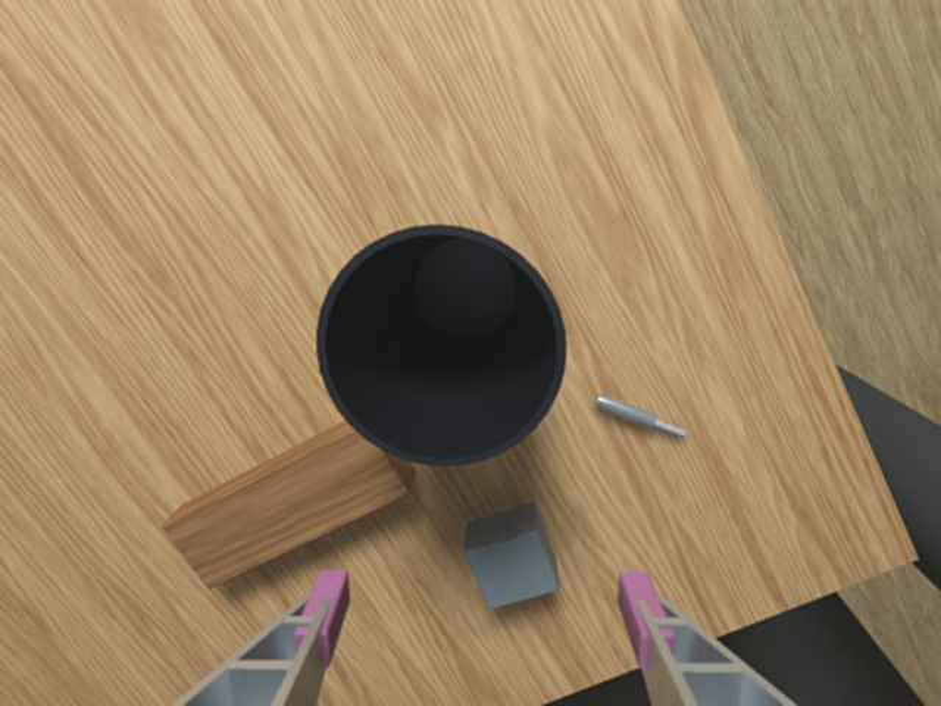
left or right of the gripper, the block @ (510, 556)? right
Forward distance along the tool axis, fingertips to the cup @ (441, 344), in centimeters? 16.1 cm
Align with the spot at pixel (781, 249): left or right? right
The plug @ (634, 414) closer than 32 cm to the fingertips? yes
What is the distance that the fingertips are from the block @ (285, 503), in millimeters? 201 mm
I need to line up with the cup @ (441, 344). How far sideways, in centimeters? 2.0 cm left
